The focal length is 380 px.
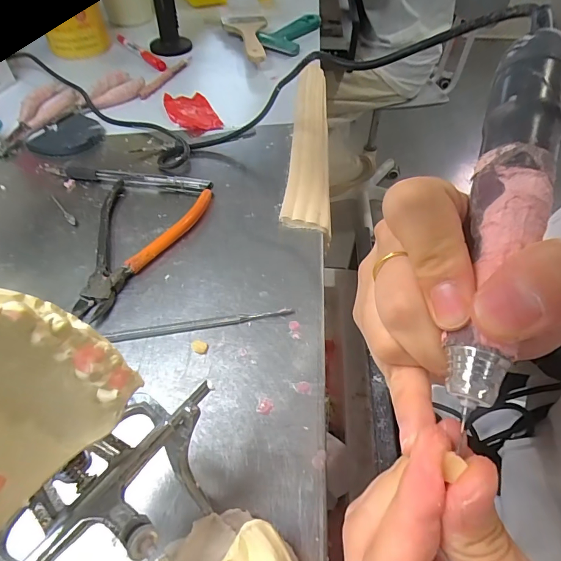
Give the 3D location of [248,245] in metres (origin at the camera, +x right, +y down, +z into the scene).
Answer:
(-0.026, -0.029, 0.312)

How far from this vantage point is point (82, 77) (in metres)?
0.464

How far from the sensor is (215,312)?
268 millimetres

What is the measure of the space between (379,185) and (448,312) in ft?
4.913

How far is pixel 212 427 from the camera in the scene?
21.9 centimetres

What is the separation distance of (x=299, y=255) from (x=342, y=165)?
3.341ft

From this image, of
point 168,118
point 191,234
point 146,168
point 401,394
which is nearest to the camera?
point 401,394

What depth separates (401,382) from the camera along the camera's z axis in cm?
13.9

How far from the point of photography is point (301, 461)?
209mm

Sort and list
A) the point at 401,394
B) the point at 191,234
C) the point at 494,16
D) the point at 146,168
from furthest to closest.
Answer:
the point at 146,168, the point at 191,234, the point at 494,16, the point at 401,394

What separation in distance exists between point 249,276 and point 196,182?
4.59 inches

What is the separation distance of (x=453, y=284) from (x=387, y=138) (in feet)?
4.768

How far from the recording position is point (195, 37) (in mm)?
570

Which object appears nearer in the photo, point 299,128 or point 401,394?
point 401,394

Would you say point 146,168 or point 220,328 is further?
point 146,168

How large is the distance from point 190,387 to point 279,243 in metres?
0.136

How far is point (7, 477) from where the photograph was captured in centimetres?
10.0

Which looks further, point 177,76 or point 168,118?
point 177,76

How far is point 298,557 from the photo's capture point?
180 millimetres

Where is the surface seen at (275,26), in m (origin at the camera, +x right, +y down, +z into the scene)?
(-0.008, -0.410, 0.619)

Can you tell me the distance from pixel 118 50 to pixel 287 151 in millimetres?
340

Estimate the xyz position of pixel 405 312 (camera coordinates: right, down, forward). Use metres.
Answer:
(0.041, 0.010, 0.126)

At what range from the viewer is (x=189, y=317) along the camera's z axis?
0.265 meters
